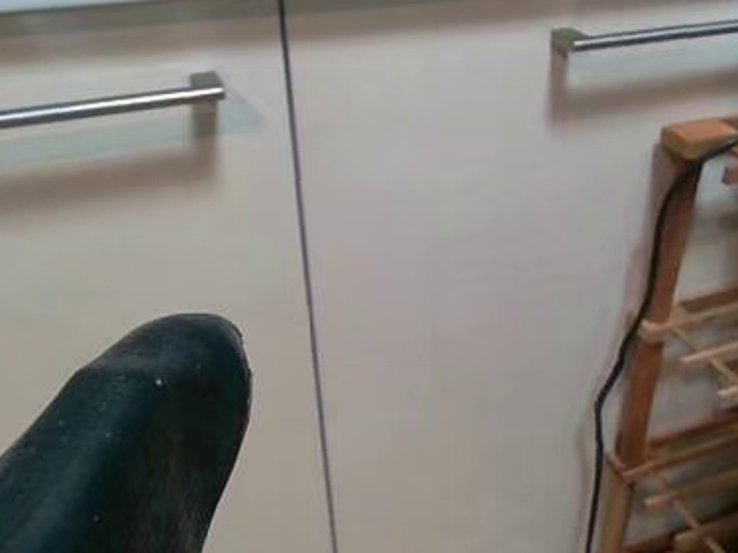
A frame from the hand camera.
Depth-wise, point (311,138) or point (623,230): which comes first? point (311,138)
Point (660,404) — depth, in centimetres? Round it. approx. 76 cm
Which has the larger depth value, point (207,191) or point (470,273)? point (470,273)
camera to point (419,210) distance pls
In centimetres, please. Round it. approx. 56 cm
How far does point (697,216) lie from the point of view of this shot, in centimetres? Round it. approx. 64 cm
